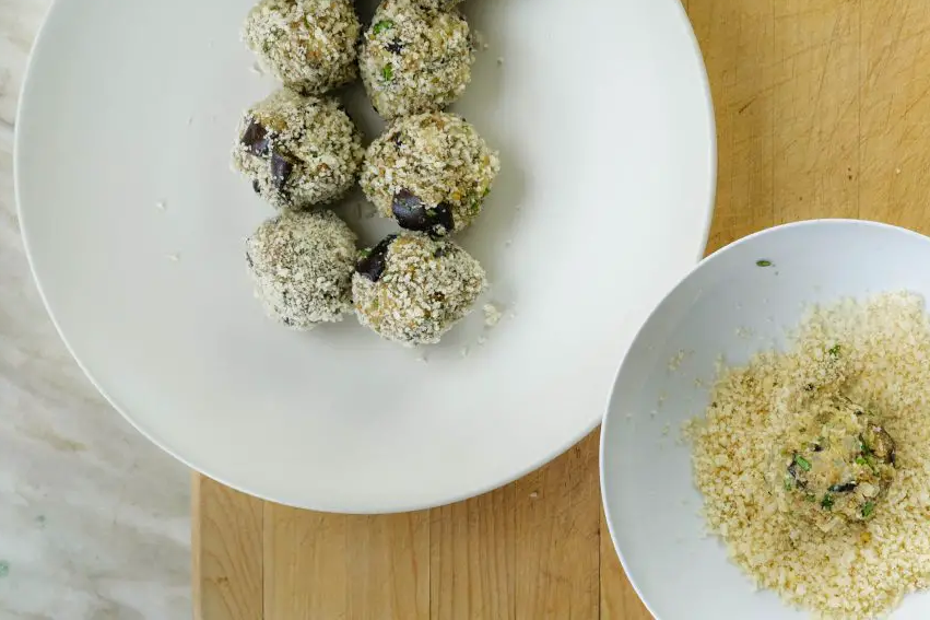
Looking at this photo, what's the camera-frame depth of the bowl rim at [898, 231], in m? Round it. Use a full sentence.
Along the camera's viewing axis, the bowl rim at [898, 231] is 0.48 m out.
